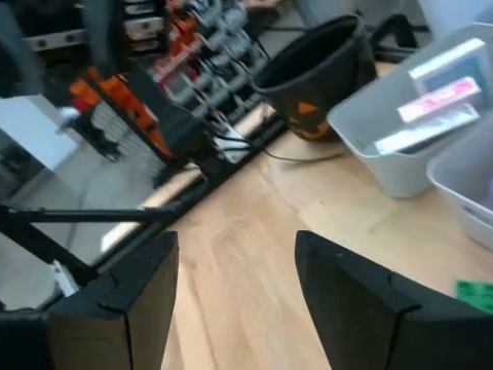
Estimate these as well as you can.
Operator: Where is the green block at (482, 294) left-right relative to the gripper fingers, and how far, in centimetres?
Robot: For the green block at (482, 294): 21 centimetres to the right.
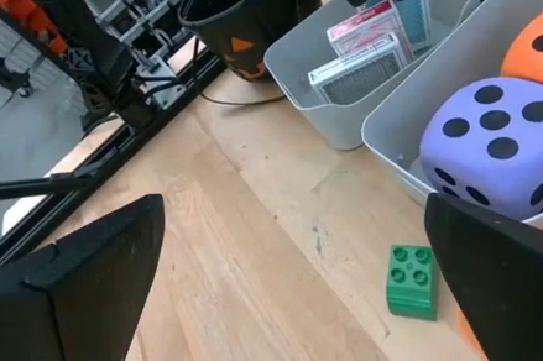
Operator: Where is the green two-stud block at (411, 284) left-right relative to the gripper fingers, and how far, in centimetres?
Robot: For the green two-stud block at (411, 284): 10 centimetres to the right.
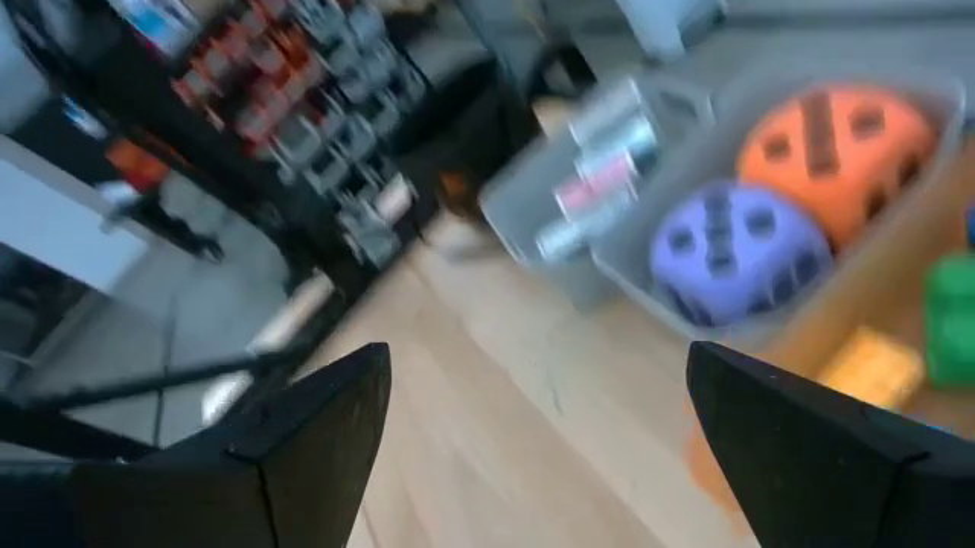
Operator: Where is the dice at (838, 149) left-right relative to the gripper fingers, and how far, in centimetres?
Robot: For the dice at (838, 149): 19 centimetres to the right.
